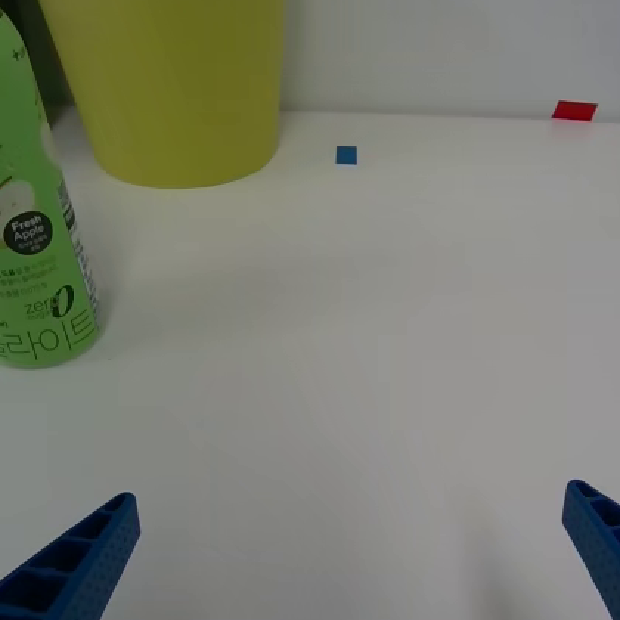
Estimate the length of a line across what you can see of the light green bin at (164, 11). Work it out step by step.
Actual span ≈ 16.6 cm
Edges: (47, 25), (284, 25)
Span in the image = 284 − 47 = 237 px
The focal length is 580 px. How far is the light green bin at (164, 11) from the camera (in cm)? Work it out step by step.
Distance = focal length × actual span ÷ span in the image = 580 × 16.6 ÷ 237 = 40.6 cm
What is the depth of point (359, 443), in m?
0.280
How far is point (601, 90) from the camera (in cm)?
59.6
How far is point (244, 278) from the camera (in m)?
0.376
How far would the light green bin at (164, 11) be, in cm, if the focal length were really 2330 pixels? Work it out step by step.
Distance = focal length × actual span ÷ span in the image = 2330 × 16.6 ÷ 237 = 163.2 cm
